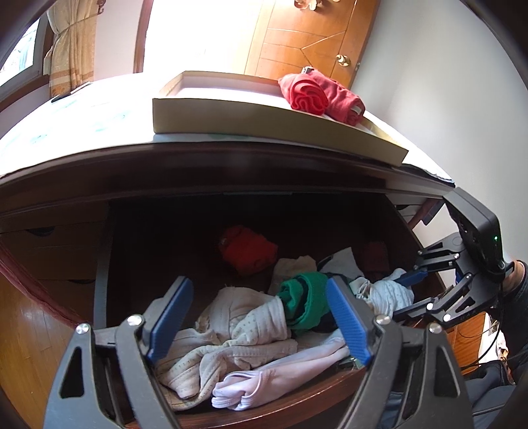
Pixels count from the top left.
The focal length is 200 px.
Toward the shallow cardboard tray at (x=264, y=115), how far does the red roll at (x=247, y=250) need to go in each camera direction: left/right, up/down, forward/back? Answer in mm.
18 mm to the right; 122 mm up; 86 mm back
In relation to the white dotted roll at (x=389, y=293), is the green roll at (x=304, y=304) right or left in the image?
left
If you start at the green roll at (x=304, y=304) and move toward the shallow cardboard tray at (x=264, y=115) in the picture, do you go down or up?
up
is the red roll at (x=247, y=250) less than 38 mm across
no
